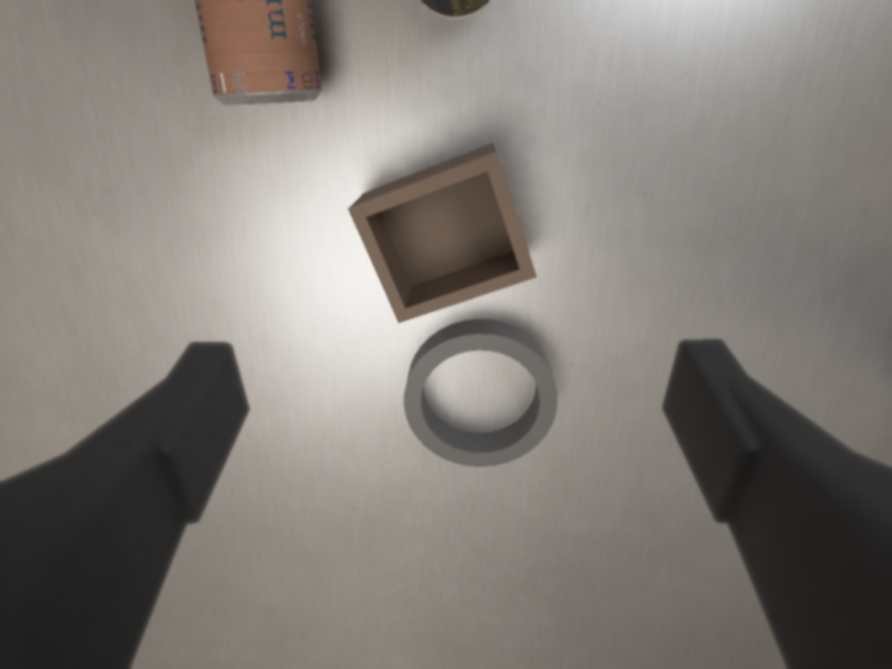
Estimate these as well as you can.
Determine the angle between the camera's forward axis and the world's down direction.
24°
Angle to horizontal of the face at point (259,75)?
12°
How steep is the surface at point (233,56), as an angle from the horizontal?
11°
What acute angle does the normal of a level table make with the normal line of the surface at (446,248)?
0°
